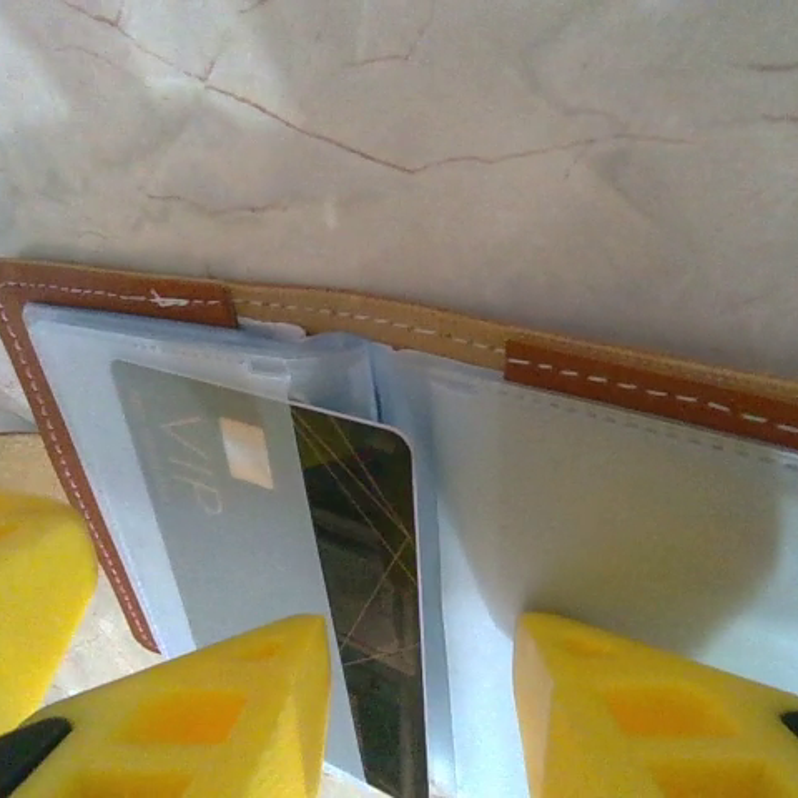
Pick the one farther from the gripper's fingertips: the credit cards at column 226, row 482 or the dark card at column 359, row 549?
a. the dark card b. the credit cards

b. the credit cards

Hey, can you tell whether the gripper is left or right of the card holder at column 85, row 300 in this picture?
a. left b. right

b. right

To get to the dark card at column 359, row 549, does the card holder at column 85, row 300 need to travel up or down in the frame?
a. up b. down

b. down

